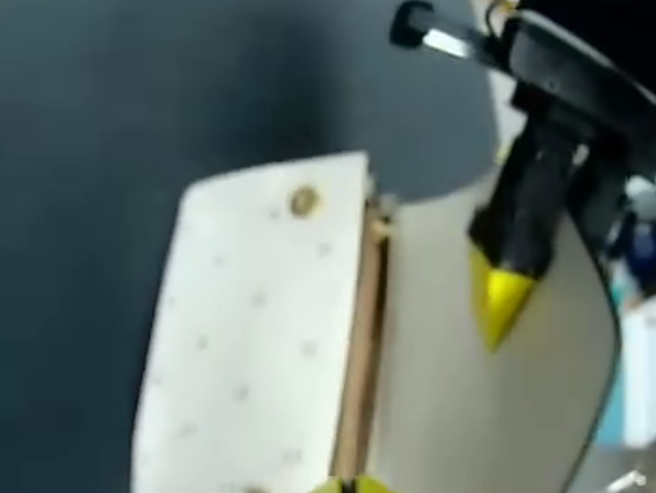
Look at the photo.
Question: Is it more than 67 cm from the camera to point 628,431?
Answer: yes

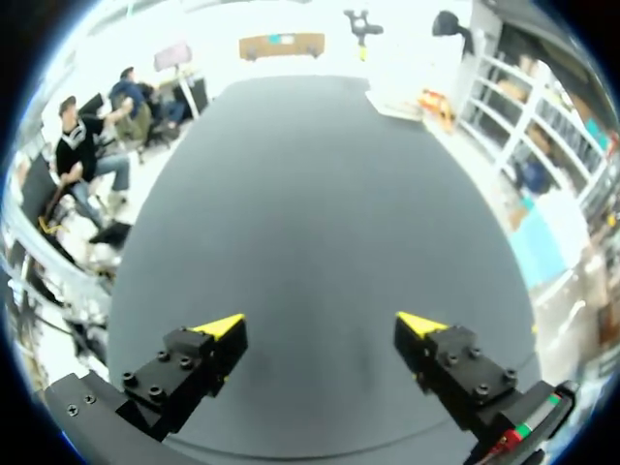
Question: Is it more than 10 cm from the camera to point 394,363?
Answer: yes

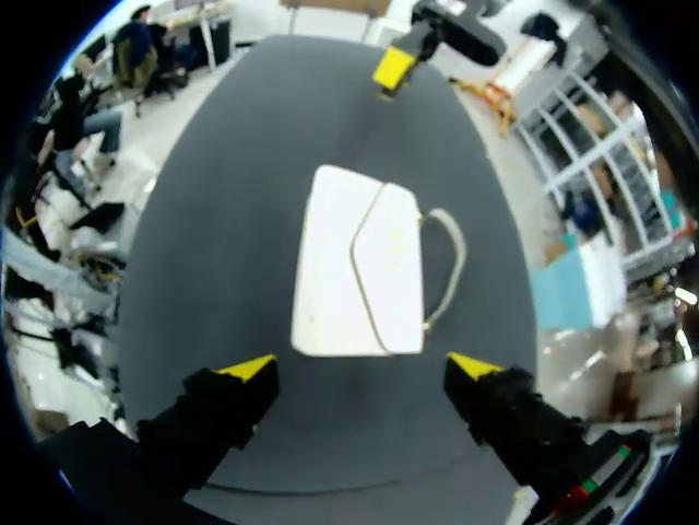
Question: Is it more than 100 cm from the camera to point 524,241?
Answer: yes

